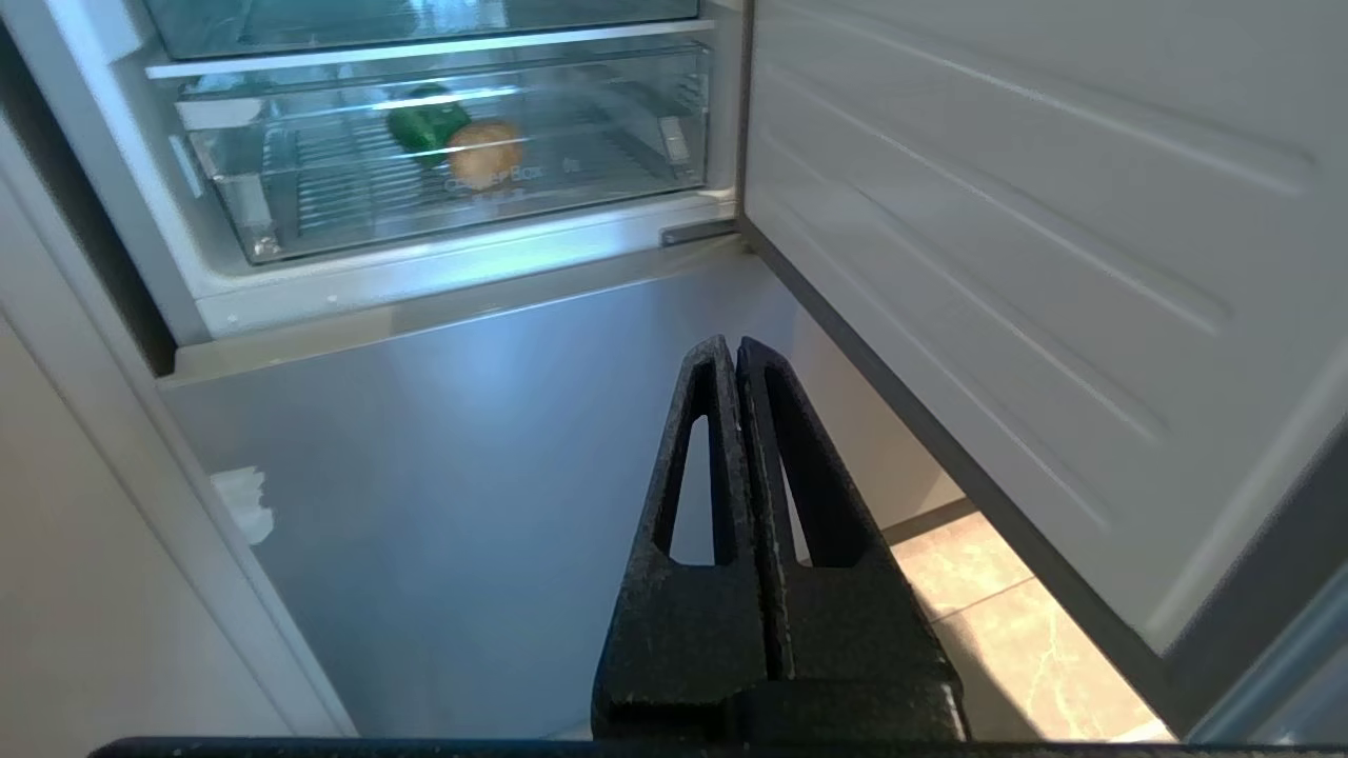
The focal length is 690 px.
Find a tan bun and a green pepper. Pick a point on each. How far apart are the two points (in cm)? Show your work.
Tan bun: at (486, 153), depth ≈ 65.8 cm
Green pepper: at (427, 122), depth ≈ 62.2 cm
Offset across the image ≈ 4.7 cm
Depth offset = 65.8 - 62.2 = 3.6 cm
Total distance = √(offset across the image² + depth offset²) = √(4.7² + 3.6²) = 5.9 cm
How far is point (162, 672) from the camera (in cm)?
81.6
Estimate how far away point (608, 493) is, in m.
0.831
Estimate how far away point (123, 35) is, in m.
0.494
